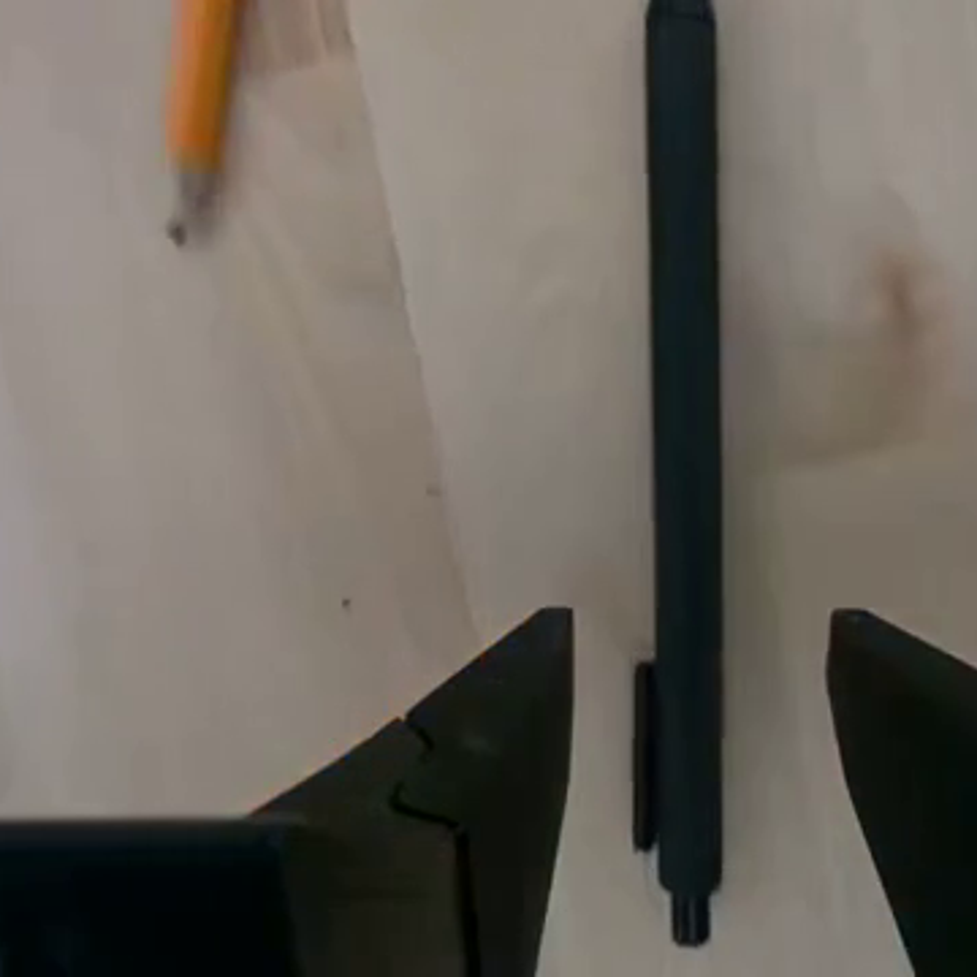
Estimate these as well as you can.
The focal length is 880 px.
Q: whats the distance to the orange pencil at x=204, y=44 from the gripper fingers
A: Roughly 11.9 cm.
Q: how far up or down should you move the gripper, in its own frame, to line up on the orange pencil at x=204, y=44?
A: Up by 7.4 cm.
